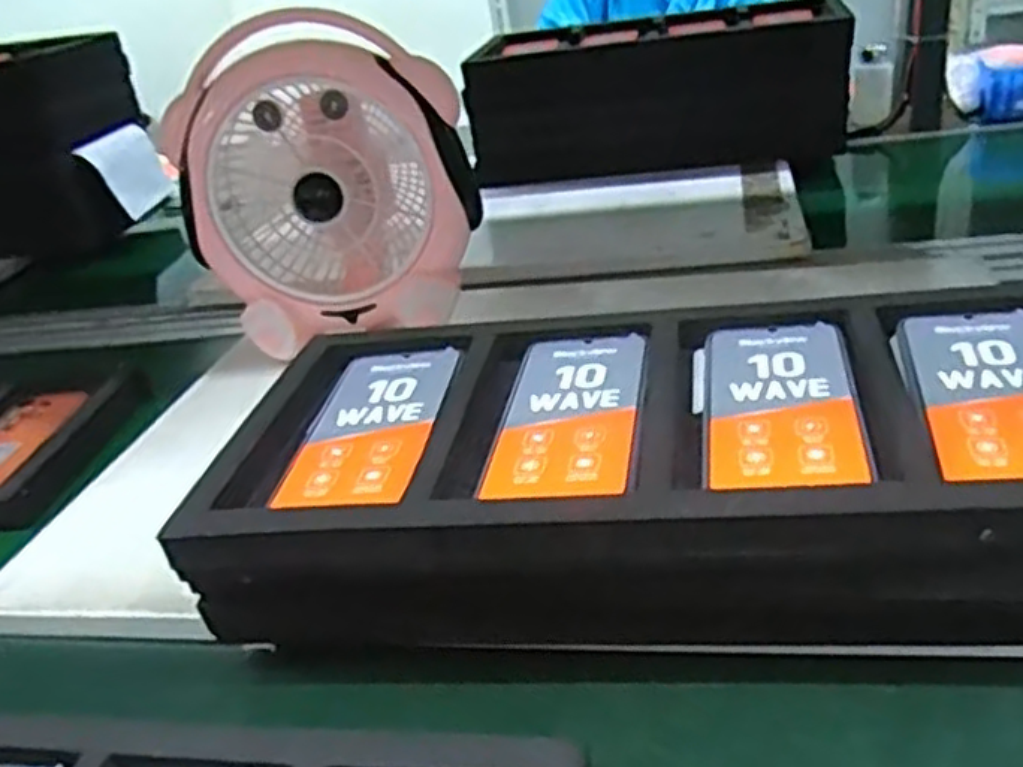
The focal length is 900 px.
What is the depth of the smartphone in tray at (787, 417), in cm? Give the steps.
Edges: (703, 436), (866, 437)
Actual size: about 8.8 cm
Apparent size = sqrt((866 - 703)^2 + (437 - 436)^2) = 163 px
Depth = focal length * actual size / apparent size = 900 * 8.8 / 163 = 48.6 cm
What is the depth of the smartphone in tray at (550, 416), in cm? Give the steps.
Edges: (475, 497), (644, 338)
Actual size: about 13.0 cm
Apparent size = sqrt((644 - 475)^2 + (497 - 338)^2) = 232 px
Depth = focal length * actual size / apparent size = 900 * 13.0 / 232 = 50.4 cm
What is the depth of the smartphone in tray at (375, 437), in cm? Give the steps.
Edges: (269, 507), (460, 351)
Actual size: about 14.3 cm
Apparent size = sqrt((460 - 269)^2 + (507 - 351)^2) = 247 px
Depth = focal length * actual size / apparent size = 900 * 14.3 / 247 = 52.1 cm
